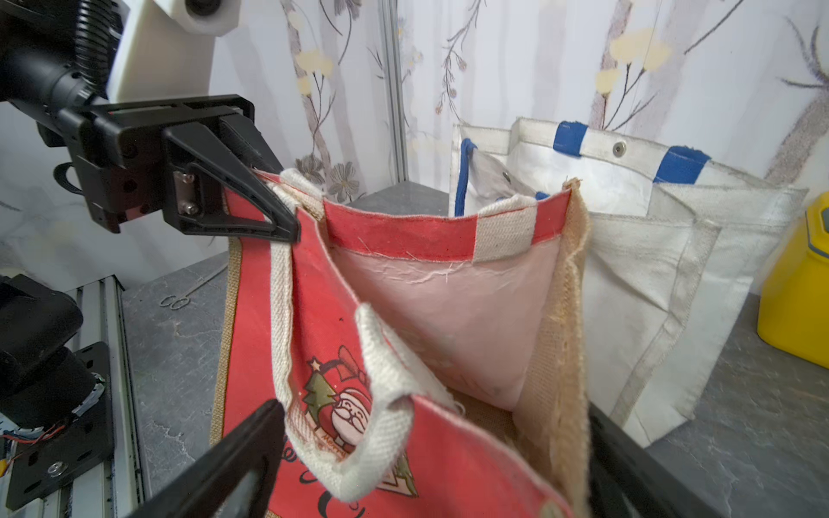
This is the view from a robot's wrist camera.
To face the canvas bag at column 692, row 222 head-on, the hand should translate 151 mm right and 28 mm up.
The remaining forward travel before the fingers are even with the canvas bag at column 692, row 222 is 92 mm.
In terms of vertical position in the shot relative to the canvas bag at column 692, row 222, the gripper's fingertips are further down.
